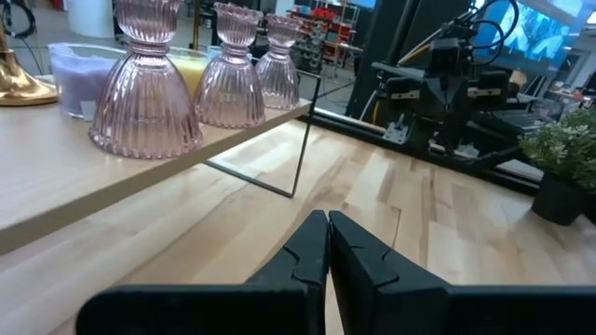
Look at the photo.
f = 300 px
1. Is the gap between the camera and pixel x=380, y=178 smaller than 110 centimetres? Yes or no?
yes
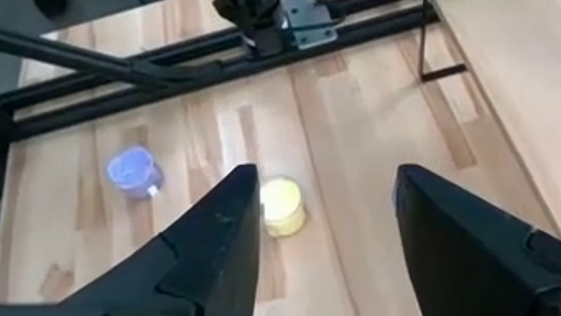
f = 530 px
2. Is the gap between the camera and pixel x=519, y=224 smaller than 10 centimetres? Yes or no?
yes
